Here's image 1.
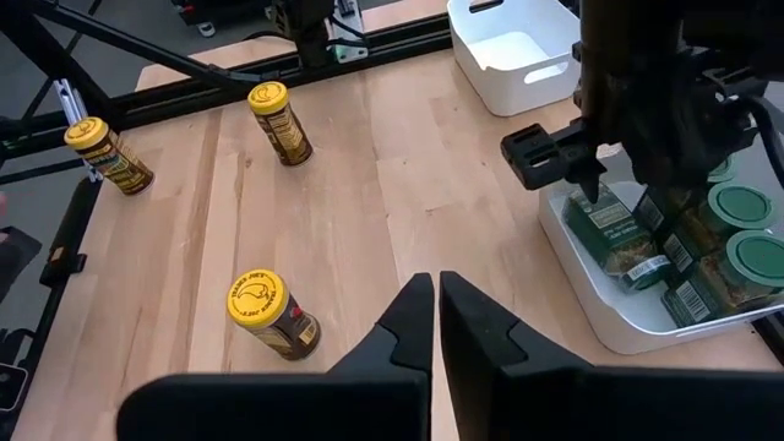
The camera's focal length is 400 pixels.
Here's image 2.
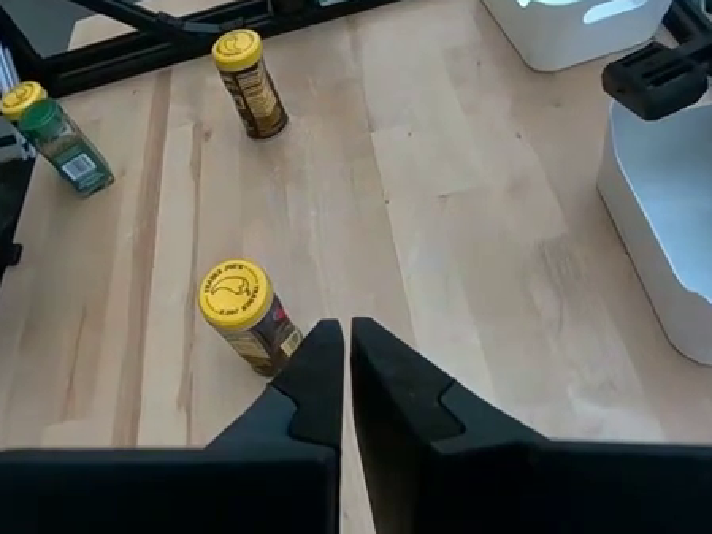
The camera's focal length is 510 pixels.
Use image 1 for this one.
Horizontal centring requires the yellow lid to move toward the right.
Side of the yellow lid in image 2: left.
